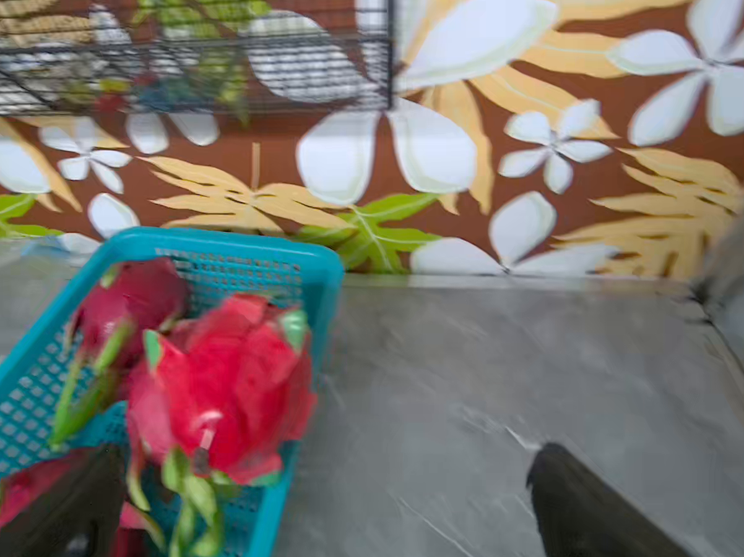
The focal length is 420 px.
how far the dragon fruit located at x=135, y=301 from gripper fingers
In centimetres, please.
32.6 cm
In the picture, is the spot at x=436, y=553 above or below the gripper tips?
below
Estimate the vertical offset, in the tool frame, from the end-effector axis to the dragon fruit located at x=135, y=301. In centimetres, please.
down 13.2 cm
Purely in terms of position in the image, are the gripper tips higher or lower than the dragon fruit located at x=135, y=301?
lower
